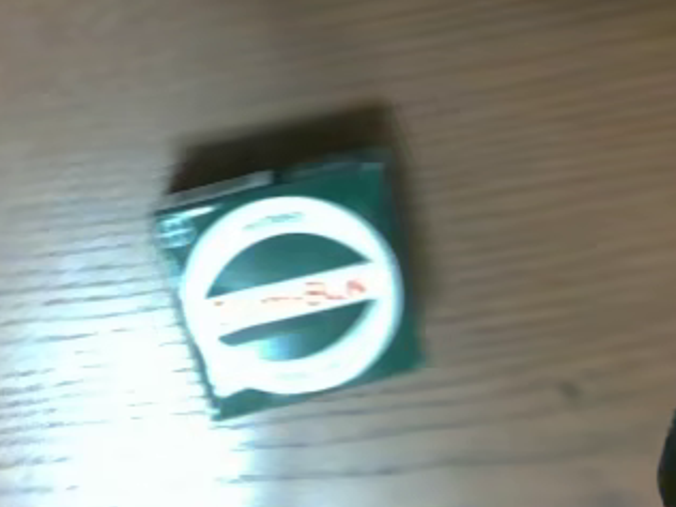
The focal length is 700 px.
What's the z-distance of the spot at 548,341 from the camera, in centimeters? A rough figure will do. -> Somewhere near 22 cm.
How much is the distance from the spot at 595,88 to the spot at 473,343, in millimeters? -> Close to 85 mm.
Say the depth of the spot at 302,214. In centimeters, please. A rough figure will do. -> Close to 18 cm.
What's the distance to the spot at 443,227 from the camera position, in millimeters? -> Somewhere near 210 mm.
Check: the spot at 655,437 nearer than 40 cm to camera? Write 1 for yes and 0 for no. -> 1
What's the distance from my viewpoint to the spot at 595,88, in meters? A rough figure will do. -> 0.20 m.
